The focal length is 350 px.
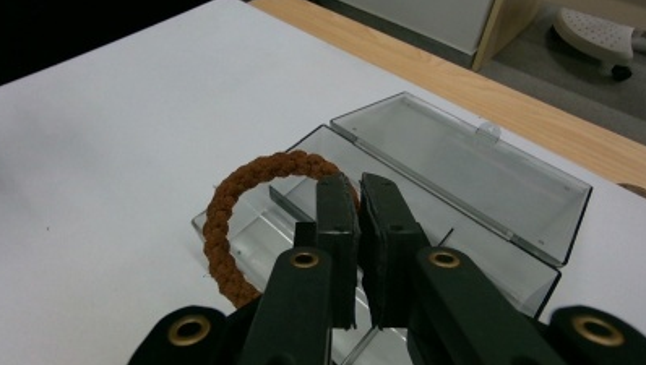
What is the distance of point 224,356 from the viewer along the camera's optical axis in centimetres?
5.5

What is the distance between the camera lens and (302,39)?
0.434 meters

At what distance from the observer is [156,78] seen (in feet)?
1.275

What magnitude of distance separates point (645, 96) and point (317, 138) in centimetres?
168.4

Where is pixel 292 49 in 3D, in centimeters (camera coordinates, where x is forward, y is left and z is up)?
(42.1, 3.6, 15.9)

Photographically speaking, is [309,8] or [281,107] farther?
[309,8]

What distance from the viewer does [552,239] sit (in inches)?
10.15

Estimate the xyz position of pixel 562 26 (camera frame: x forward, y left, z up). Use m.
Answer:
(1.488, -1.020, 0.665)

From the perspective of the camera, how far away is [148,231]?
266 millimetres

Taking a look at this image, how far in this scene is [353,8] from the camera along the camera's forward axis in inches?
63.35

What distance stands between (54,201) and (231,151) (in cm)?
14.6

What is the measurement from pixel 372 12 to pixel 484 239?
5.077 feet

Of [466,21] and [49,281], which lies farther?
[466,21]

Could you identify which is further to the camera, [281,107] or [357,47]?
[357,47]

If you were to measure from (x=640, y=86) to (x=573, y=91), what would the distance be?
0.279 m

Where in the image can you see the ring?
(229, 211)

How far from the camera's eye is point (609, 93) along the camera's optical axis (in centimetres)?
137.2

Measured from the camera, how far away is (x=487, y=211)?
0.273 metres
